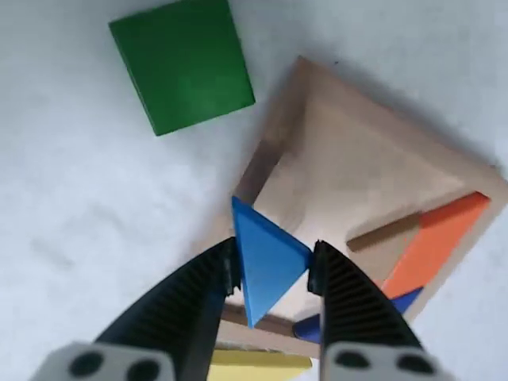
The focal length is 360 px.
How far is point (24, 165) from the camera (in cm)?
11.6
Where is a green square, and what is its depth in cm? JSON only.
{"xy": [180, 49], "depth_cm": 10.4}
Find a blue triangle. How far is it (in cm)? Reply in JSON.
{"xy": [274, 258], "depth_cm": 11.0}
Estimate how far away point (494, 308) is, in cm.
23.6
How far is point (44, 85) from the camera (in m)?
0.106
